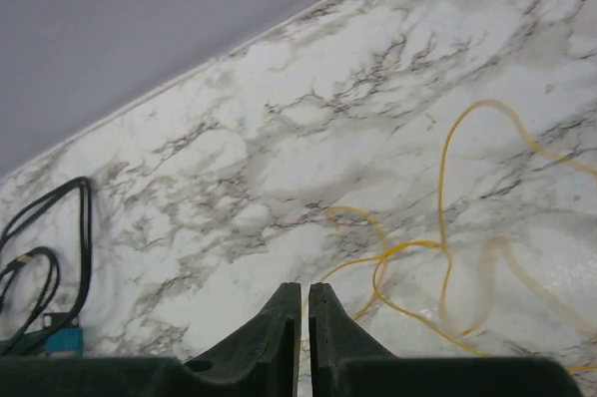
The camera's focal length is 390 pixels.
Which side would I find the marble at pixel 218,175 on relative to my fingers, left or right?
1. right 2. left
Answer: 2. left
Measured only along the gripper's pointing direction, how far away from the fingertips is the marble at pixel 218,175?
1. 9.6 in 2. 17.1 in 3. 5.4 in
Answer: 1. 9.6 in
